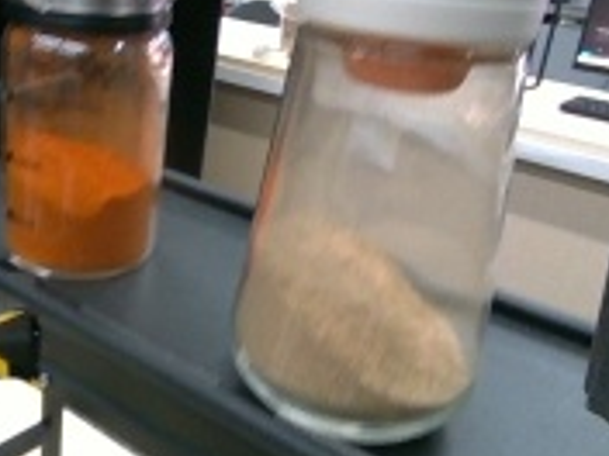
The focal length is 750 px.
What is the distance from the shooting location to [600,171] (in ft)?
4.76

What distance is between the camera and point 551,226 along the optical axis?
1.54 m

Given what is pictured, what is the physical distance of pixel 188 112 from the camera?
1285mm

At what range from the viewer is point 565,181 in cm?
150.8

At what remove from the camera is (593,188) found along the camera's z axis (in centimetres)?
149.1

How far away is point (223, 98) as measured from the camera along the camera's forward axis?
1.81 m

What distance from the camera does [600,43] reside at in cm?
188.4
